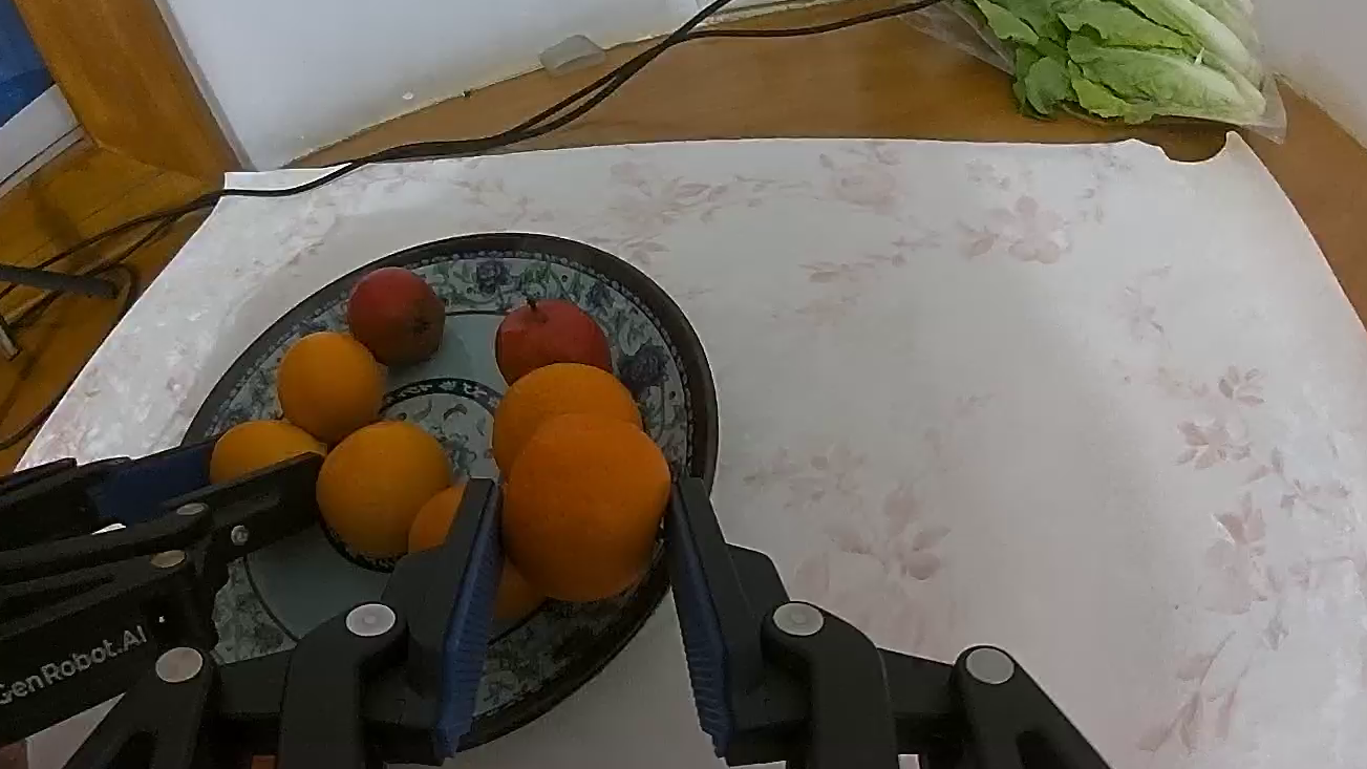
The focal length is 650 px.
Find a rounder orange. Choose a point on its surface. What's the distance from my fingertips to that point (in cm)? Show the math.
Where the fingertips would meet: pixel (595, 510), depth ≈ 12.9 cm
Rounder orange: pixel (583, 505), depth ≈ 10.5 cm
Ahead = object depth - fingertip depth = 10.5 - 12.9 = -2.4 cm
Right of the fingertips ≈ -0.2 cm
Down from the fingertips ≈ -0.8 cm
Straight-line distance = √(ahead² + right² + down²) = √((-2.4)² + (-0.2)² + (-0.8)²) = 2.5 cm
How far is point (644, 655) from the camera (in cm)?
13.4
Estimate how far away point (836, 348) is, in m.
0.18
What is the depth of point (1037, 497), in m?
0.13
